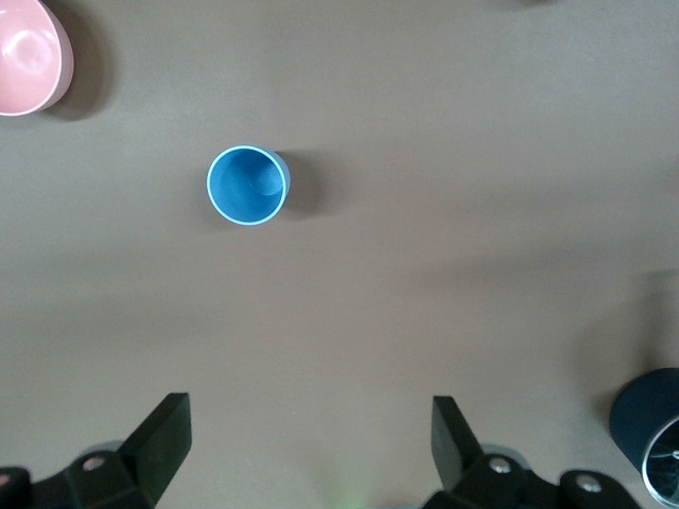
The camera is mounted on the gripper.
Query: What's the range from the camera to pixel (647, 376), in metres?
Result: 0.566 m
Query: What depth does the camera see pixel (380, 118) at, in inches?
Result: 19.0 in
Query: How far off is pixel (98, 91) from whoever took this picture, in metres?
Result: 0.481 m
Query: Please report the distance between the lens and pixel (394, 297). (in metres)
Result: 0.549 m
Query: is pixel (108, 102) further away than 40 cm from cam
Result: Yes
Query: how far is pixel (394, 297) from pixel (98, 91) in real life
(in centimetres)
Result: 44.2 cm
